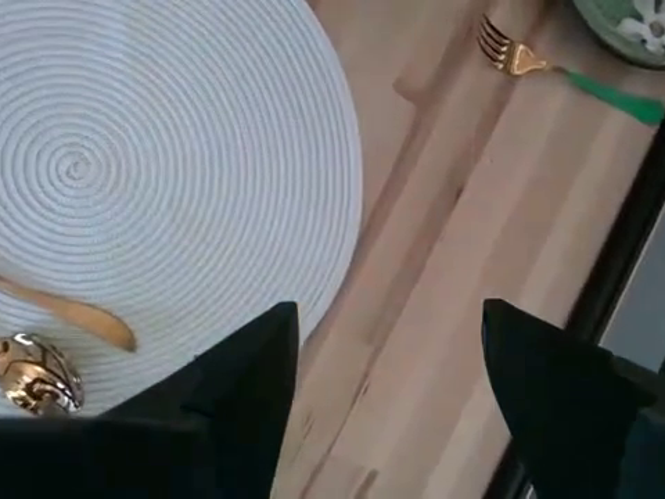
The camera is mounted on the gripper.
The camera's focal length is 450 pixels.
Give the pixel coordinates of the gold fork.
(528, 60)
